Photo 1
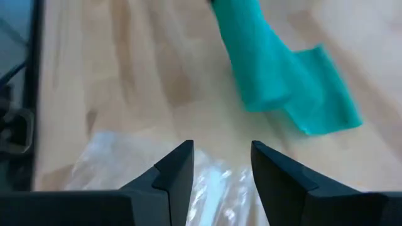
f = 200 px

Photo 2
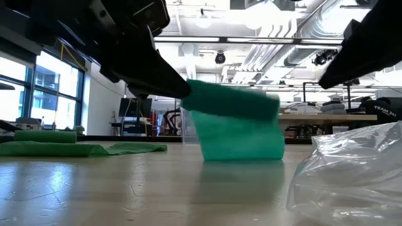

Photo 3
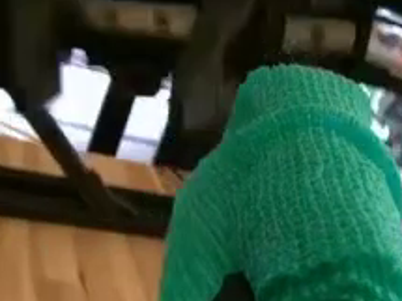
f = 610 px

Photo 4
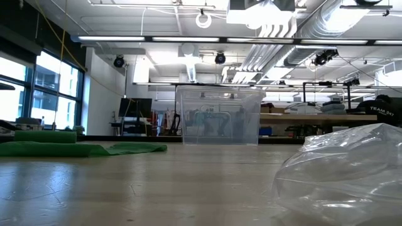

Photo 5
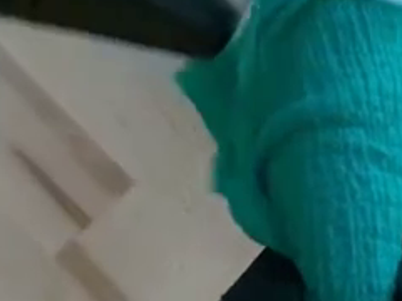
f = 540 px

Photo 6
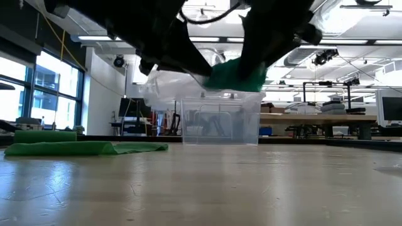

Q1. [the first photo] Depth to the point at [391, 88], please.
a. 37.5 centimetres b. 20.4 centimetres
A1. b

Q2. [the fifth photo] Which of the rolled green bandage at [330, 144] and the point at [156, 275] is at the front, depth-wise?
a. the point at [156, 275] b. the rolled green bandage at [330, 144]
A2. b

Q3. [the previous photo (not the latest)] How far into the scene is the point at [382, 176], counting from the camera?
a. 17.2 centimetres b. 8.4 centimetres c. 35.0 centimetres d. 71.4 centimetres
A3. b

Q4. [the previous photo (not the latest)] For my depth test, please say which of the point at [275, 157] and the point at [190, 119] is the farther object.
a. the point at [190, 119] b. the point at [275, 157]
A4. a

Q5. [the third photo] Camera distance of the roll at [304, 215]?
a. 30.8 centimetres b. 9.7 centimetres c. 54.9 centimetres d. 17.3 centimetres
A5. b

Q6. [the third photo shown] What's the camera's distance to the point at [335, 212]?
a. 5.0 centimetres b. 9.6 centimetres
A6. b

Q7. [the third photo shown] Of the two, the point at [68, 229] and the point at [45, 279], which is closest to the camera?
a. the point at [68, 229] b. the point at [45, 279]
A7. b

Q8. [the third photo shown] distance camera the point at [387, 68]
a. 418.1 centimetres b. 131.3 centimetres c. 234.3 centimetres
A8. c

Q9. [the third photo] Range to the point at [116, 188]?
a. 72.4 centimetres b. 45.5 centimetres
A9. a

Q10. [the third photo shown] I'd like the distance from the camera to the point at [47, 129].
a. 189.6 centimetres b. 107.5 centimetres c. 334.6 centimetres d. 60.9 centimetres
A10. d

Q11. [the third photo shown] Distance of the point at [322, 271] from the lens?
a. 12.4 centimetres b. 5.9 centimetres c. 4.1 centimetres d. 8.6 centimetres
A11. d

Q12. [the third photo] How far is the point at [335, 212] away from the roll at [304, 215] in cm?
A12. 0.5 centimetres

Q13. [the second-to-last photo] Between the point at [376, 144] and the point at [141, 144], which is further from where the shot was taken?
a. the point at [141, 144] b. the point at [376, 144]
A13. a

